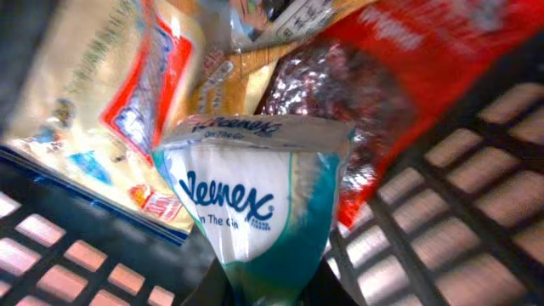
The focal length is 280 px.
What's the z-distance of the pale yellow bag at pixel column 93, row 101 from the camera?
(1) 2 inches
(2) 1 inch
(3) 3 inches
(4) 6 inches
4
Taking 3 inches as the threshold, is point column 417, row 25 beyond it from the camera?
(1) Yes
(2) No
1
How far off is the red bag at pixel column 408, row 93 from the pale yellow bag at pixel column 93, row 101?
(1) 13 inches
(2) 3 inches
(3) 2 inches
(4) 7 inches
4
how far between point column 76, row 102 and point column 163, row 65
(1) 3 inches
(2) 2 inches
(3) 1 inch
1
